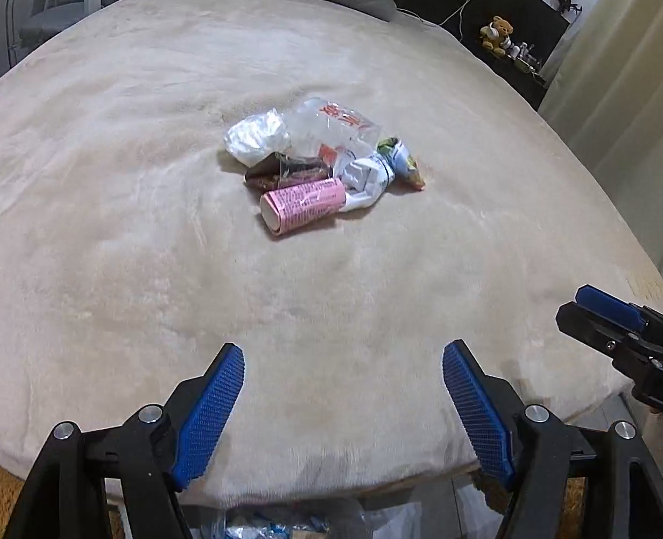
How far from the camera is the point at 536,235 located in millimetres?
384

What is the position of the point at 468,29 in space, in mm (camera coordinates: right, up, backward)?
(822, 1468, -1518)

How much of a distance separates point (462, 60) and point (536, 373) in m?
1.172

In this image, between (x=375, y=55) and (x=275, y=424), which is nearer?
(x=275, y=424)

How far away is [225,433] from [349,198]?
207 mm

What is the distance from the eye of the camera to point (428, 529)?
0.544m

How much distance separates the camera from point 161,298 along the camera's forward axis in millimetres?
196

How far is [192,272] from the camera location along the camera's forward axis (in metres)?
0.211

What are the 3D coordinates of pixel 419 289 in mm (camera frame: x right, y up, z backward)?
(73, -17, -270)

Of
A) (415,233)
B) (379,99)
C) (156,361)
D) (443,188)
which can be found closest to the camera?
(156,361)

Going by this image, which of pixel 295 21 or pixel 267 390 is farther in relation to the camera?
pixel 295 21

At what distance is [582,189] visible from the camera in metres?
0.587

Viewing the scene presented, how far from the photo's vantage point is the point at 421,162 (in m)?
0.383

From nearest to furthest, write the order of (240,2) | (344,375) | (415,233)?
(344,375), (415,233), (240,2)

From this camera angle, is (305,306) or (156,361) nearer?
(156,361)

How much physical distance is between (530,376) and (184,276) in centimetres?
31.2

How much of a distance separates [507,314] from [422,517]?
0.569 metres

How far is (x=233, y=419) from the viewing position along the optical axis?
0.187 meters

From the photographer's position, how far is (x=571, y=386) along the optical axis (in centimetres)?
28.3

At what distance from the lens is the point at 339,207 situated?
26.5cm

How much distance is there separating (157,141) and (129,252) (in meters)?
0.131

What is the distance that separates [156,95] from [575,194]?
750 mm

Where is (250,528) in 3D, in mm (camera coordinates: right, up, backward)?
(-151, -464, -451)
